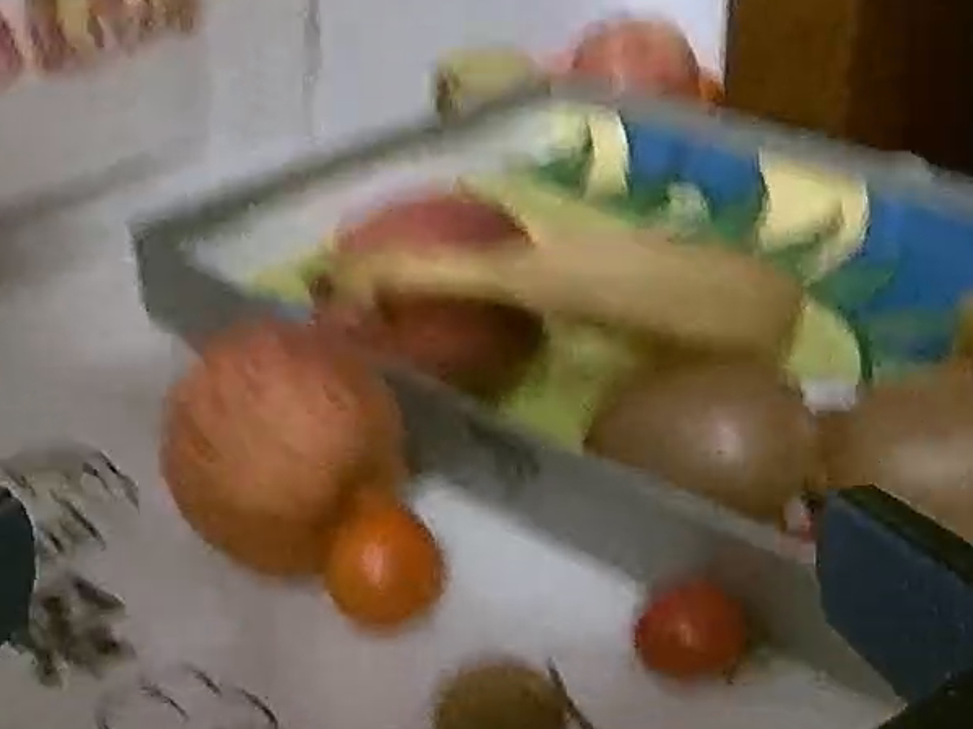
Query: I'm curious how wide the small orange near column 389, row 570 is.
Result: roughly 30 millimetres
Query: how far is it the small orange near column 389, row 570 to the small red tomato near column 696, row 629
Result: About 76 millimetres.
